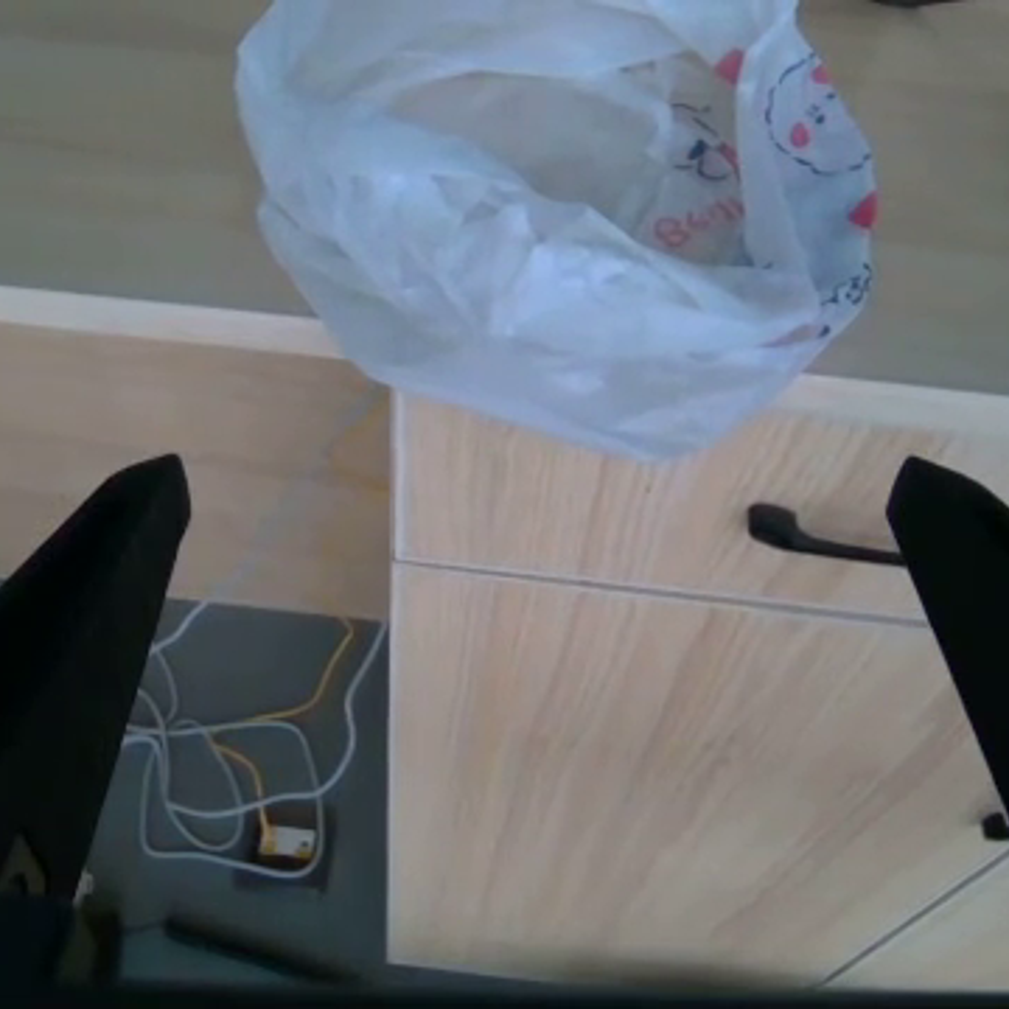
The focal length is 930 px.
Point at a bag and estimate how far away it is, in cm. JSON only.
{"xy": [570, 206], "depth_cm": 28.1}
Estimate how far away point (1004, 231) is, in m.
0.423
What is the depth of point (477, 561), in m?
0.464
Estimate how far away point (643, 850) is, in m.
0.709
